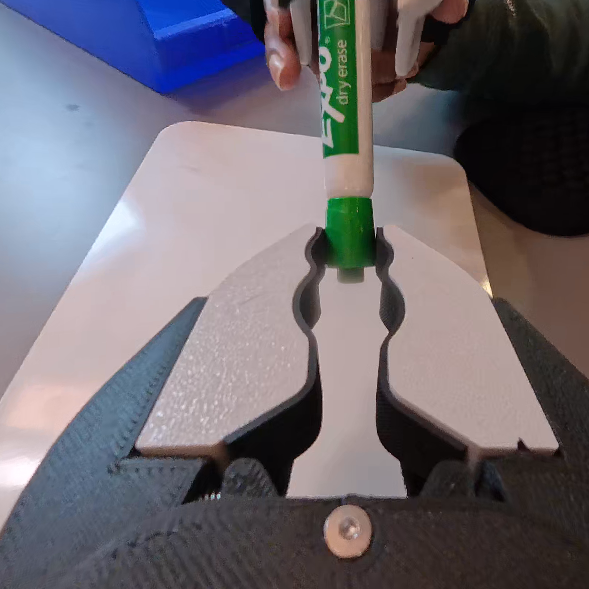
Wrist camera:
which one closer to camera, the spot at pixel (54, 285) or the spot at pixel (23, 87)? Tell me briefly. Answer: That's the spot at pixel (54, 285).
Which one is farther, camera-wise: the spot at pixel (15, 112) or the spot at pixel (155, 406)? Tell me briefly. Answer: The spot at pixel (15, 112) is deeper.
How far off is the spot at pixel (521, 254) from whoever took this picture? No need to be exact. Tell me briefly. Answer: 0.24 metres.
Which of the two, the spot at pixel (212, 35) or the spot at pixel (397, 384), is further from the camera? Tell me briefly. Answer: The spot at pixel (212, 35), by depth.
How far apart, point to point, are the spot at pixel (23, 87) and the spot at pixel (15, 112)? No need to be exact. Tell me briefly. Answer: About 0.04 metres, straight-line.
